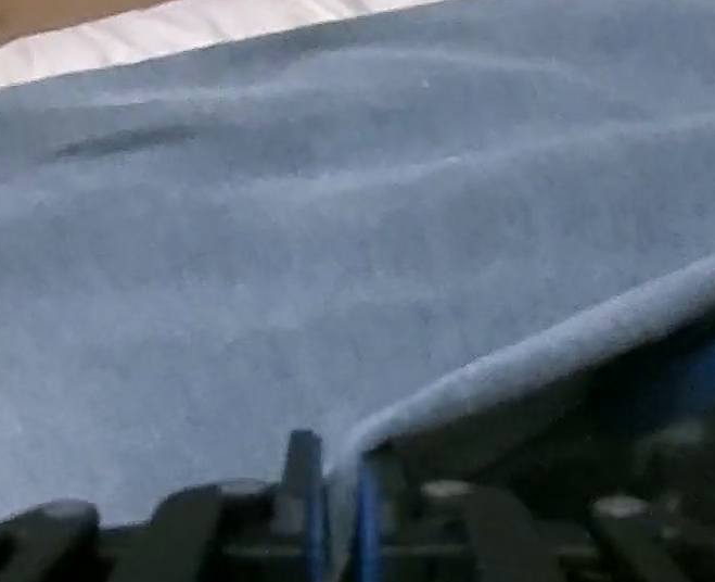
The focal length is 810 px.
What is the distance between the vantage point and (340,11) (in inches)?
13.87

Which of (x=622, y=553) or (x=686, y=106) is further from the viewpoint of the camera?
(x=686, y=106)

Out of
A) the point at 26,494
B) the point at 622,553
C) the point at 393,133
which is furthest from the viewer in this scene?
the point at 393,133

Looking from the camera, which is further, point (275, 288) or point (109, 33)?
point (109, 33)

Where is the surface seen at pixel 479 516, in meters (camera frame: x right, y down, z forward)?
(0.015, 0.028, 0.097)

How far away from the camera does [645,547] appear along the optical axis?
0.083 meters

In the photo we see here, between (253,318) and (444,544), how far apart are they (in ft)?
0.481

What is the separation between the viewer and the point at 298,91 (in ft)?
0.958

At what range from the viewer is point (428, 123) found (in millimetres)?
287

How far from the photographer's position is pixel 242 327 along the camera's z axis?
0.769 ft

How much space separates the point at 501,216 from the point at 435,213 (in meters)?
0.021

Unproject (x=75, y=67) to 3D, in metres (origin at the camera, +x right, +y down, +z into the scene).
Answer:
(-0.134, -0.105, 0.359)

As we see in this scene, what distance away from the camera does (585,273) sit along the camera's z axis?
0.795 ft

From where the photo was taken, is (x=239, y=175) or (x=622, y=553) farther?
(x=239, y=175)

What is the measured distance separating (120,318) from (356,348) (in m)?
0.073

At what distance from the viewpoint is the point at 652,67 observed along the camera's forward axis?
12.45 inches

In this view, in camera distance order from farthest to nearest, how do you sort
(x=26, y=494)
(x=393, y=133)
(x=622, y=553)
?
(x=393, y=133) → (x=26, y=494) → (x=622, y=553)

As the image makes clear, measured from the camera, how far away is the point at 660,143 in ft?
0.890

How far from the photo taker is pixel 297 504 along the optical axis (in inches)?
4.19

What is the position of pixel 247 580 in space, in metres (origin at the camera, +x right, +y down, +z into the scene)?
(-0.013, 0.036, 0.095)

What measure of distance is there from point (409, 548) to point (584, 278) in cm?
16.1

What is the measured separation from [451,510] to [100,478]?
0.135 metres

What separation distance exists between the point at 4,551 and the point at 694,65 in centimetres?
32.3
